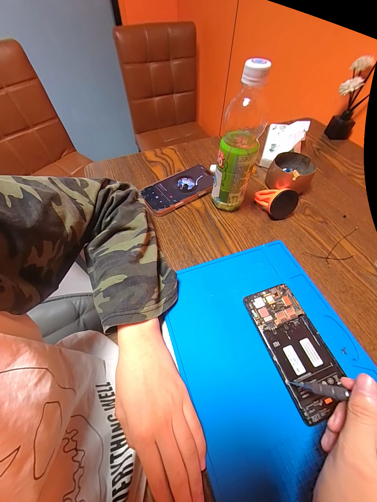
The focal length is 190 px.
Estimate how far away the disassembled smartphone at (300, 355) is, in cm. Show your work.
Edges: (268, 288), (331, 414)
Real size across the view ~ 18.2 cm
Size in the image = sqrt((331 - 268)**2 + (414 - 288)**2) = 141 px
Distance from the camera = focal length * real size / size in the image = 190 * 18.2 / 141 = 24.5 cm
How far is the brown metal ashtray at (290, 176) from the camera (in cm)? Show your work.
Edges: (268, 168), (313, 176)
Real size across the view ~ 9.6 cm
Size in the image = sqrt((313 - 268)**2 + (176 - 168)**2) = 46 px
Distance from the camera = focal length * real size / size in the image = 190 * 9.6 / 46 = 39.7 cm
